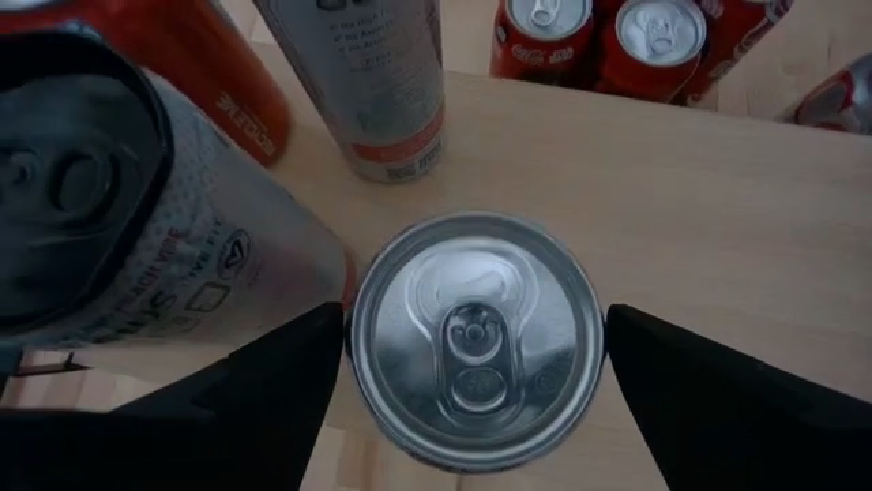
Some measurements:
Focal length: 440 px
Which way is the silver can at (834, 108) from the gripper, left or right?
Right

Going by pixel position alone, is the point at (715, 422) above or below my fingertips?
Below

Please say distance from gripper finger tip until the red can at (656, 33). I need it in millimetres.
Approximately 252mm

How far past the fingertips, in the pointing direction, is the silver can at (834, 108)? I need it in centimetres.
Approximately 19.5cm

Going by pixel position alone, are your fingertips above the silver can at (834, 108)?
No

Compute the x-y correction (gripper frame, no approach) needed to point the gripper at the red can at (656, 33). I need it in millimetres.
Right: 123mm, up: 88mm

